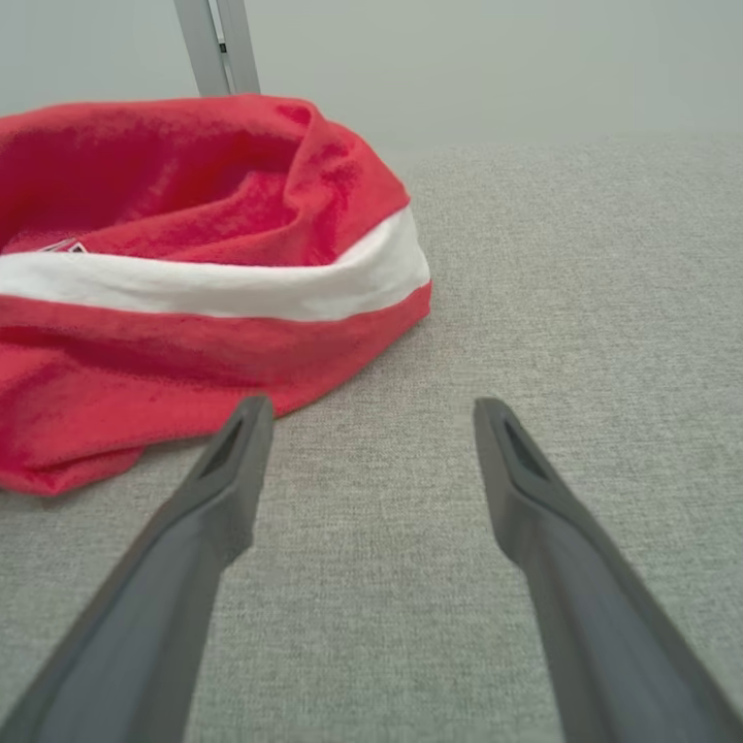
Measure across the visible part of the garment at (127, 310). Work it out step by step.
Physical span ~ 10.8 cm
Endpoints: (87, 104), (153, 441)
Apparent span = sqrt((153 - 87)**2 + (441 - 104)**2) = 343 px
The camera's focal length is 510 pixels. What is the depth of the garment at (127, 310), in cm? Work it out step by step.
Distance from the camera = focal length * physical span / apparent span = 510 * 10.8 / 343 = 16.1 cm
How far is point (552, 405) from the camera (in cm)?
18.4
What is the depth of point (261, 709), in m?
0.13
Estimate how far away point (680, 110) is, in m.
0.63
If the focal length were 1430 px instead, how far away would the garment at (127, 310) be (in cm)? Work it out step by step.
Distance from the camera = focal length * physical span / apparent span = 1430 * 10.8 / 343 = 45.0 cm
